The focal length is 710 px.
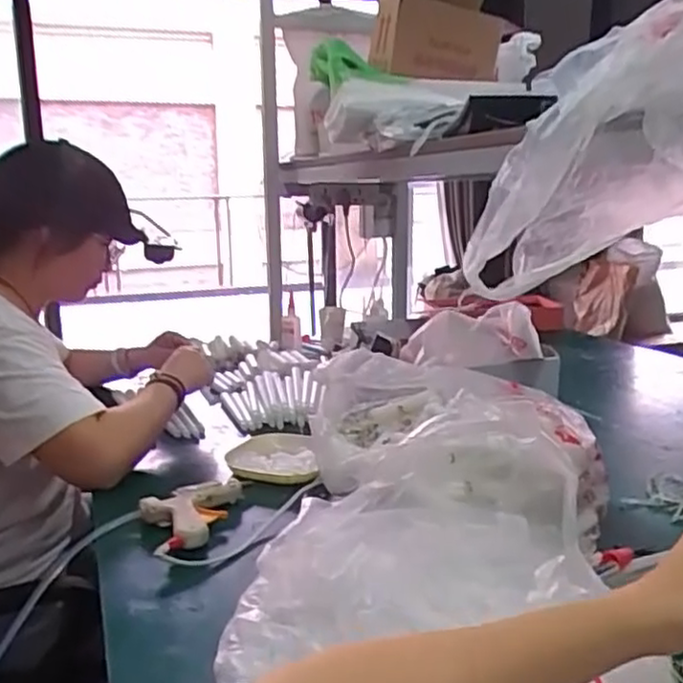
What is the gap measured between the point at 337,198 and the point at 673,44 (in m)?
1.278

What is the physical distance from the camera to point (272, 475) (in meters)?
0.935

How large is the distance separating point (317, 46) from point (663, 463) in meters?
1.026

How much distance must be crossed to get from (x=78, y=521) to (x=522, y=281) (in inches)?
36.23

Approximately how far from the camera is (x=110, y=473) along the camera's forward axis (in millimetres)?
942

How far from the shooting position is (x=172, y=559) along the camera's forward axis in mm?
725

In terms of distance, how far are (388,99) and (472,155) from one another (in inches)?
9.53

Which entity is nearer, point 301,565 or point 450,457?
point 301,565

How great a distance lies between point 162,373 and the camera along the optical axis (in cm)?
112.3

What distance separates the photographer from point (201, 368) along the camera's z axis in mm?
1141

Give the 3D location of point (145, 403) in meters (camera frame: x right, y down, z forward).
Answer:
(-0.283, 0.089, 1.026)

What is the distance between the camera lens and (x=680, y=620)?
38.6 cm

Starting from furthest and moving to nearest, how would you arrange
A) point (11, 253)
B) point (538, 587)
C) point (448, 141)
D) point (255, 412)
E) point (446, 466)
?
point (255, 412) → point (11, 253) → point (448, 141) → point (446, 466) → point (538, 587)

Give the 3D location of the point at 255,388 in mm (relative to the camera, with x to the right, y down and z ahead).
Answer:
(-162, 90, 1339)

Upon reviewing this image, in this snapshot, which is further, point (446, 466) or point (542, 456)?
point (446, 466)

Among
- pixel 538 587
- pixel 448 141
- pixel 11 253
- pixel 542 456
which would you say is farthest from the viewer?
pixel 11 253

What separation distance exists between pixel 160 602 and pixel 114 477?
32.7cm

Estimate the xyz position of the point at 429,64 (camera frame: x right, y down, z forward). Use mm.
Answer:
(164, -513, 1313)

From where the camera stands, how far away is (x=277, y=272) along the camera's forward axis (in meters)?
2.780

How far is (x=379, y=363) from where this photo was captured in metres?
0.886

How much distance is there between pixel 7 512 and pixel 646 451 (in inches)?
37.03

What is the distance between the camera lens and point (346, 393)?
3.142ft

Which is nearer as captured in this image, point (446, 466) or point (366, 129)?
point (446, 466)
